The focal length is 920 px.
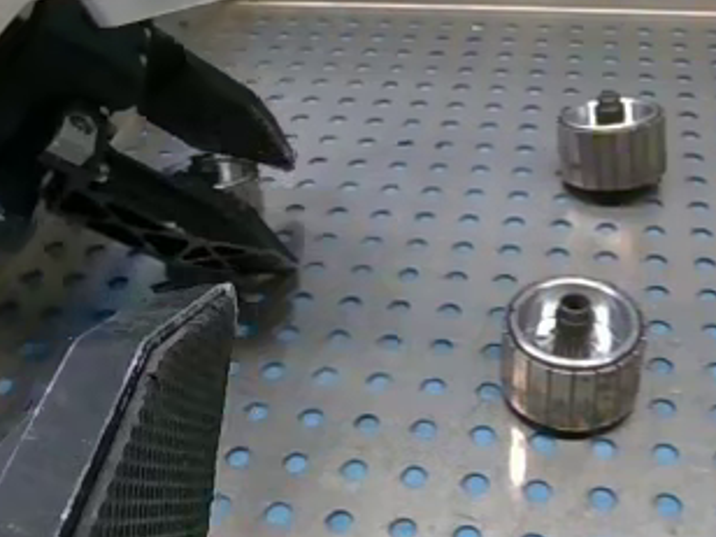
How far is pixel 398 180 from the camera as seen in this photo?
1.069ft

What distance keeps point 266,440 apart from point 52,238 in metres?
0.123

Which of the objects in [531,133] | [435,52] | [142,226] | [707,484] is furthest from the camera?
[435,52]

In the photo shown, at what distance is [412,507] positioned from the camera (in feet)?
0.717

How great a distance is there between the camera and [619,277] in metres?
0.275

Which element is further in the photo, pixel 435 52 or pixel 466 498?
pixel 435 52

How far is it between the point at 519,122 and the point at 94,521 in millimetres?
306

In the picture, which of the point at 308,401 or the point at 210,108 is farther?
the point at 210,108

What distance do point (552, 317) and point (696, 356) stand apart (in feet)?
0.145

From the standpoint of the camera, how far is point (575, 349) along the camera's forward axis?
22.4 centimetres

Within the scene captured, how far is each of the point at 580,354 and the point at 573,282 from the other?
2.4cm

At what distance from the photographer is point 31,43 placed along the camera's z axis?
0.735 ft

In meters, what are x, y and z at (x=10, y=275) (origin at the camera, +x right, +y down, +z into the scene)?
(-0.112, 0.002, 0.300)

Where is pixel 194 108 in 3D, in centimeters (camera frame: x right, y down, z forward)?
(-5.2, -5.1, 29.3)

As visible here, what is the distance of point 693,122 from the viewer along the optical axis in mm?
343

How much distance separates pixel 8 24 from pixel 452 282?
144mm

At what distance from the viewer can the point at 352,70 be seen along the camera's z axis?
0.394m

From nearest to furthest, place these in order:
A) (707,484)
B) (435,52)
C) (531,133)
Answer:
(707,484), (531,133), (435,52)

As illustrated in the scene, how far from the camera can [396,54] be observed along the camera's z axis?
0.404 m

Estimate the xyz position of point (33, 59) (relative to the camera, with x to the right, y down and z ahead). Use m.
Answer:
(-0.080, -0.052, 0.227)

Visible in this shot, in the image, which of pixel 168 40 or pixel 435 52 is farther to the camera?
pixel 435 52

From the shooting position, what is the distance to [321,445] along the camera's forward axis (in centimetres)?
23.6

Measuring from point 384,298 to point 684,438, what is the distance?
0.312 ft
